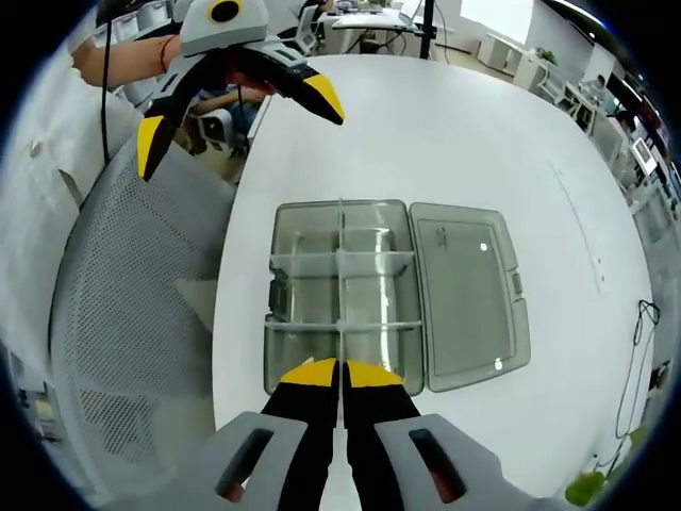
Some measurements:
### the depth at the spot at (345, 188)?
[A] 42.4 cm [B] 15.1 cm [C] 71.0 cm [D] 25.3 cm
D

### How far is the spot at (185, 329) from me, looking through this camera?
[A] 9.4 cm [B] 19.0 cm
B

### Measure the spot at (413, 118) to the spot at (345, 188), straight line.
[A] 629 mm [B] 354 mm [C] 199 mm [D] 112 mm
C

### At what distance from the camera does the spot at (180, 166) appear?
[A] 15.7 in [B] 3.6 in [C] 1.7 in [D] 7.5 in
D

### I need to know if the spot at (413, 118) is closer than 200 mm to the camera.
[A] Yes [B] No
B

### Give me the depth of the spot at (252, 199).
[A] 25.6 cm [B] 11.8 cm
A

